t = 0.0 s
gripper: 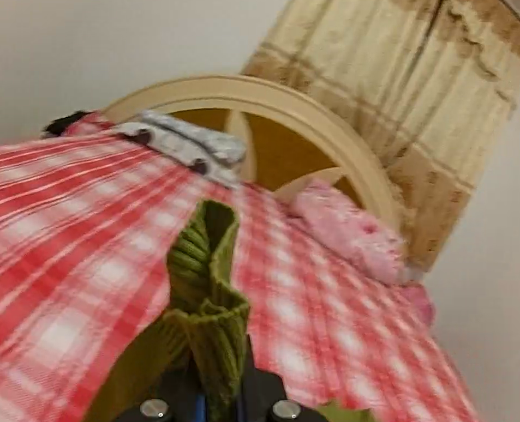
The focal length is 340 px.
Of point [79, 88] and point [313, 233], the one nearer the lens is point [313, 233].
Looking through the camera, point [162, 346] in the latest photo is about 0.09 meters away.
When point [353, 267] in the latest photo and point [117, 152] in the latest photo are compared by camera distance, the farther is point [353, 267] in the latest photo.
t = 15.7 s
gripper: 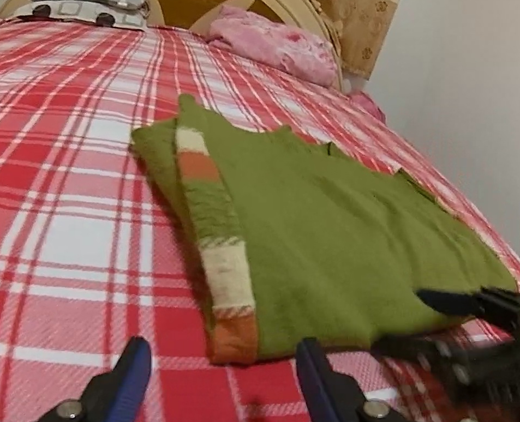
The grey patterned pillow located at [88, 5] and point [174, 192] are 1.31 meters apart.
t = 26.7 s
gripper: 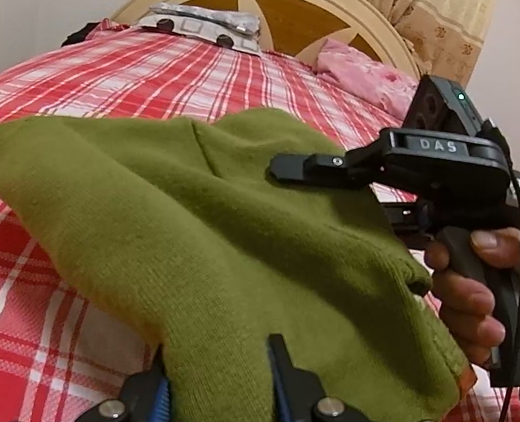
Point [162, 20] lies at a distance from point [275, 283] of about 1.48 meters.
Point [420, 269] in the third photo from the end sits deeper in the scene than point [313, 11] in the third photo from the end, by 0.36 meters.
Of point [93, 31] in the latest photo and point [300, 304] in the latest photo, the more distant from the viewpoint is point [93, 31] in the latest photo.
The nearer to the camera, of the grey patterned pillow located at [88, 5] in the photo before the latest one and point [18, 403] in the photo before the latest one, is point [18, 403] in the photo before the latest one.
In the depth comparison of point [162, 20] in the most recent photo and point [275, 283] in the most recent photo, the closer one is point [275, 283] in the most recent photo.
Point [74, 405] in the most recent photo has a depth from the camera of 0.13 meters.
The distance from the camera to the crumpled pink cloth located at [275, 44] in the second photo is 1.25 meters.
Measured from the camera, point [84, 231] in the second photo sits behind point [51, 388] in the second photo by 0.08 meters.
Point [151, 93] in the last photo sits 0.53 meters from the camera.
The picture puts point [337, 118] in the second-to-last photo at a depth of 0.76 meters.
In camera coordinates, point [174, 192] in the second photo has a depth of 0.22 meters.
